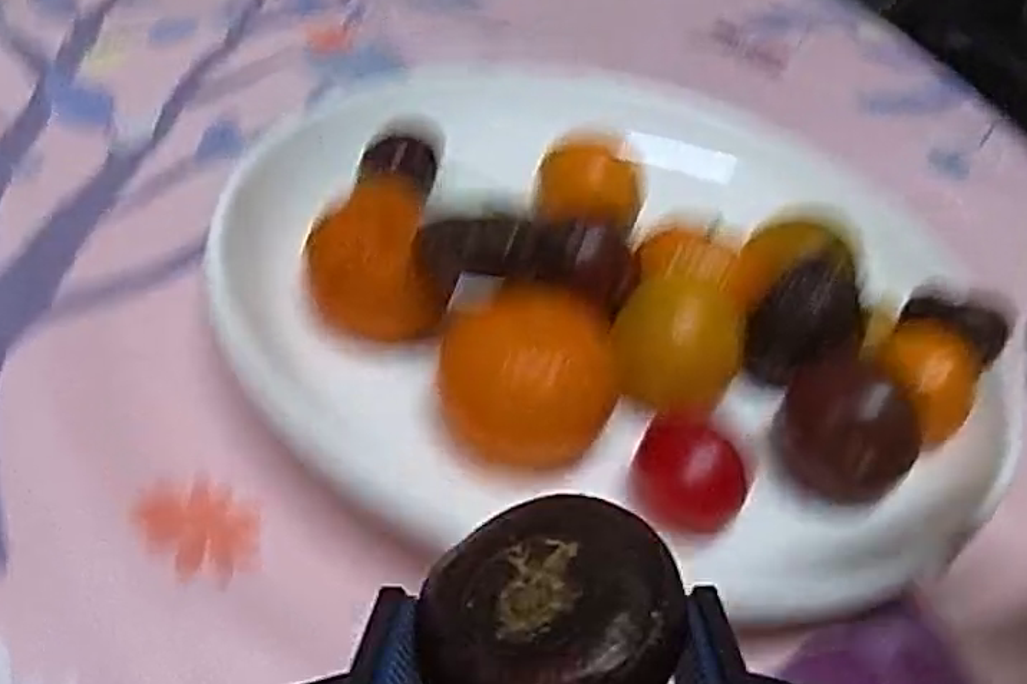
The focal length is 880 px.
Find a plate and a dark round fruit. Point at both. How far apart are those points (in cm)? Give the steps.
Plate: pixel (791, 538), depth ≈ 22.4 cm
Dark round fruit: pixel (552, 621), depth ≈ 10.5 cm
Gap in the image plane ≈ 6.5 cm
Depth gap = 22.4 - 10.5 = 11.9 cm
Straight-line distance = √(gap in the image plane² + depth gap²) = √(6.5² + 11.9²) = 13.6 cm
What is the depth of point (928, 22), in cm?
109.3
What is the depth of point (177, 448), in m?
0.210
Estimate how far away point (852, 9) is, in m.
0.594
